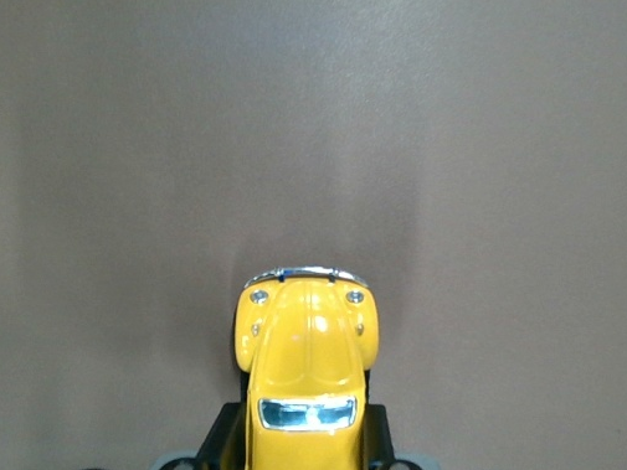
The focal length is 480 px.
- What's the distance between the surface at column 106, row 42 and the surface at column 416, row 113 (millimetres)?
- around 108 mm
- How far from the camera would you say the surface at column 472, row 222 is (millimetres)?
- around 175 mm
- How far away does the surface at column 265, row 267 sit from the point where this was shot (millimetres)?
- around 172 mm
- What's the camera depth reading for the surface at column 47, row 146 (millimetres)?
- around 166 mm
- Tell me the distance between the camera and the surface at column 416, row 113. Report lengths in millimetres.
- around 172 mm
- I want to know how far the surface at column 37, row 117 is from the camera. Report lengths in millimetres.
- around 165 mm
